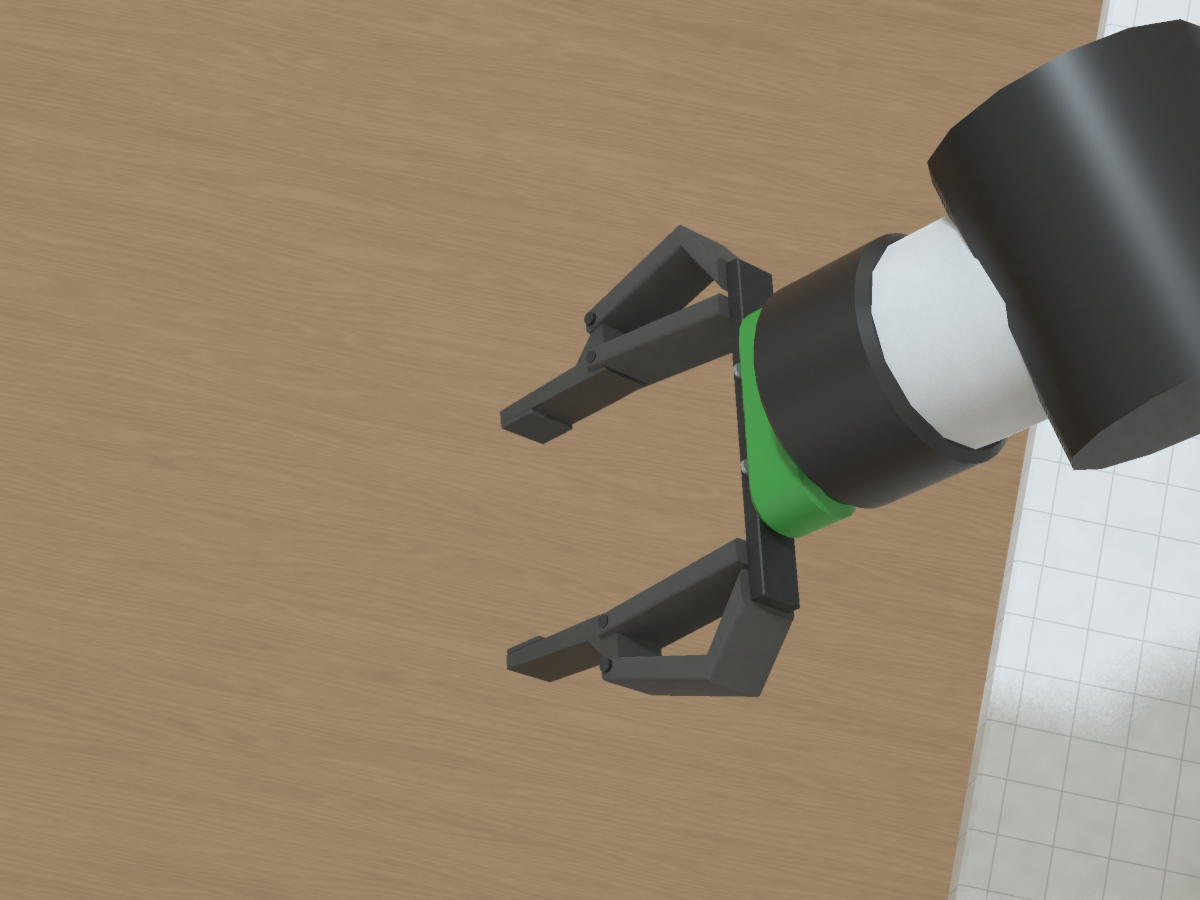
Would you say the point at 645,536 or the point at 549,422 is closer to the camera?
the point at 549,422

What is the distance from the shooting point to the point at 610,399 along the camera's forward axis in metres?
0.840

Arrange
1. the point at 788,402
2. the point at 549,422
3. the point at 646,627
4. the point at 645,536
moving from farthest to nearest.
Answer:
the point at 645,536
the point at 549,422
the point at 646,627
the point at 788,402

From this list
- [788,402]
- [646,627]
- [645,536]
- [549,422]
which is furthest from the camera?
[645,536]

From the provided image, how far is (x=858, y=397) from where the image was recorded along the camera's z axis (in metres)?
0.702

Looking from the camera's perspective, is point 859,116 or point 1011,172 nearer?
point 1011,172

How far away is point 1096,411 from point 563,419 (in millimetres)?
254

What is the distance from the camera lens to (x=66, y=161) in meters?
1.837

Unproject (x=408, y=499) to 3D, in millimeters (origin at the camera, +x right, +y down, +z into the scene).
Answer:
(-139, 36, 1762)

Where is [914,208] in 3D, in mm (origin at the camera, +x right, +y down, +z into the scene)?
(236, -181, 1822)

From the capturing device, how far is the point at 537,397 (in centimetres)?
84.3

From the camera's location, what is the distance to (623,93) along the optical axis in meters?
1.850

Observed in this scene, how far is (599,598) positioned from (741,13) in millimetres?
473

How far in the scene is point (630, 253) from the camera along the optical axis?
5.950 feet

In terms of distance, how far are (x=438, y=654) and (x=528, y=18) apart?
19.73 inches

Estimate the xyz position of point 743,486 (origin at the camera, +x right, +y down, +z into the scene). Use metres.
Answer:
(0.045, 0.011, 0.757)

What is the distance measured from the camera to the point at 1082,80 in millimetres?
647

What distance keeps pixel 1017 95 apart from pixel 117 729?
1193mm

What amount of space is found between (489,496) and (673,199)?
0.268m

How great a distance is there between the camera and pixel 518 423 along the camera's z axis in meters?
0.850

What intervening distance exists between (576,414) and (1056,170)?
24.9cm

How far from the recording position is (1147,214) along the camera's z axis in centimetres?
63.6

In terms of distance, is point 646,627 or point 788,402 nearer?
point 788,402
